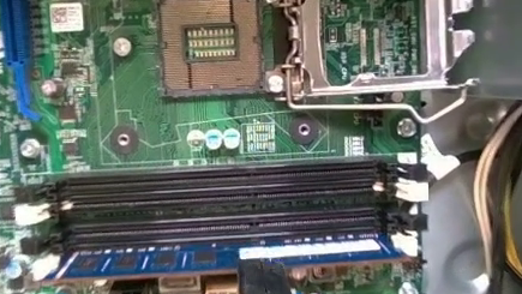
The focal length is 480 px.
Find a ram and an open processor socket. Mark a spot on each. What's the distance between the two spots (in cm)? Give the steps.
Ram: at (144, 259), depth ≈ 18.9 cm
Open processor socket: at (209, 41), depth ≈ 19.4 cm
Difference across the image ≈ 9.1 cm
Depth difference = 19.4 - 18.9 = 0.5 cm
Straight-line distance = √(difference across the image² + depth difference²) = √(9.1² + 0.5²) = 9.1 cm
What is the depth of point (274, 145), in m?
0.200
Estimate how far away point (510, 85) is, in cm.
15.1
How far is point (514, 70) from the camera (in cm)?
14.9
